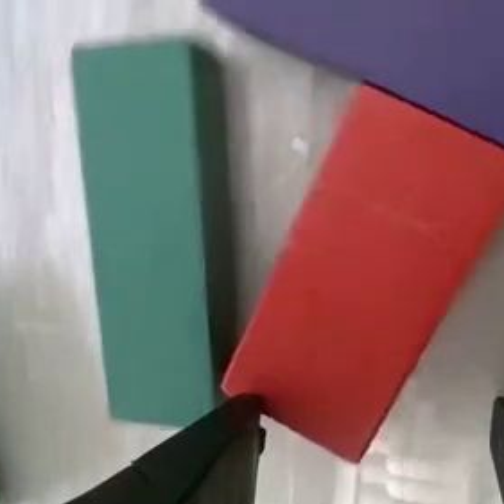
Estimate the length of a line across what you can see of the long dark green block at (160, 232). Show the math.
Physical size ≈ 2.7 cm
Edge pixels: (90, 238), (230, 228)
Size in pixels = sqrt((230 - 90)^2 + (238 - 228)^2) = 140 px
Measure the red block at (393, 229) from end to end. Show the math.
Physical size ≈ 5.8 cm
Edge pixels: (294, 429), (448, 122)
Size in pixels = sqrt((448 - 294)^2 + (429 - 122)^2) = 343 px
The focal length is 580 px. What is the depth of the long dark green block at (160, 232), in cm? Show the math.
Depth = focal length * physical size / size in pixels = 580 * 2.7 / 140 = 11.2 cm
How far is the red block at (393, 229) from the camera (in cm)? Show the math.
Depth = focal length * physical size / size in pixels = 580 * 5.8 / 343 = 9.8 cm
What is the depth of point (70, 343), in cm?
13.7
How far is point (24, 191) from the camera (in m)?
0.130
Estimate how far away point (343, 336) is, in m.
0.100
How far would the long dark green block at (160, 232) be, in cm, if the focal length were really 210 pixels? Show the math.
Depth = focal length * physical size / size in pixels = 210 * 2.7 / 140 = 4.0 cm
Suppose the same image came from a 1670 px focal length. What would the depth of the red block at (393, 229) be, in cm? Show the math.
Depth = focal length * physical size / size in pixels = 1670 * 5.8 / 343 = 28.2 cm
